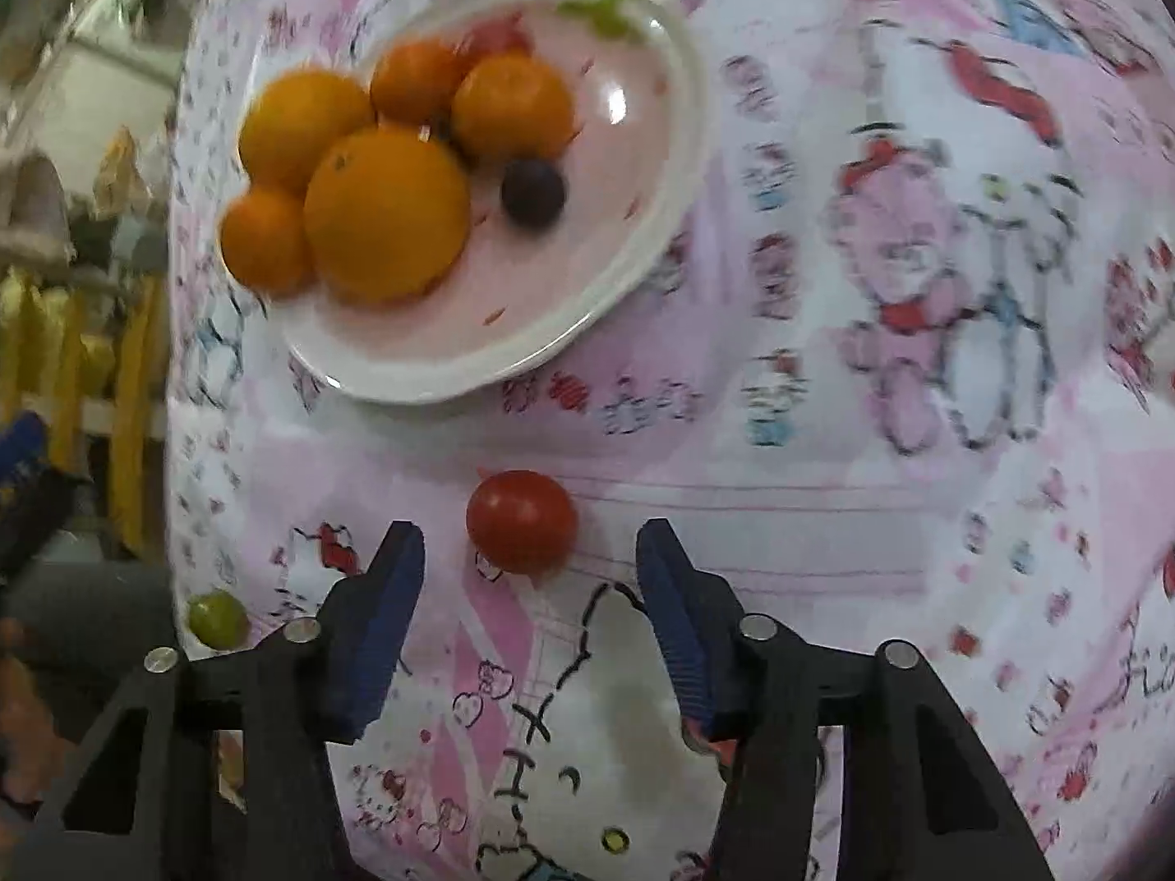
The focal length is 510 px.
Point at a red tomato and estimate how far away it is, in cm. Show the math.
Location: (521, 521)
Opposite edges: (466, 510), (578, 535)
Apparent size = √((578 - 466)² + (535 - 510)²) = 115 px
True size ≈ 3.3 cm
Depth = focal length · true size / apparent size = 510 · 3.3 / 115 = 14.6 cm
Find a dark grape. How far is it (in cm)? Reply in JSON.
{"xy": [532, 190], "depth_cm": 15.6}
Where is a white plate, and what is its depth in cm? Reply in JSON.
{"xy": [633, 252], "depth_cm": 13.0}
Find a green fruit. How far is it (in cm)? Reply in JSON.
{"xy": [218, 619], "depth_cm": 18.5}
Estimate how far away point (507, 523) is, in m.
0.139
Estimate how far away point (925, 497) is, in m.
0.100
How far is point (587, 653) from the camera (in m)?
0.140
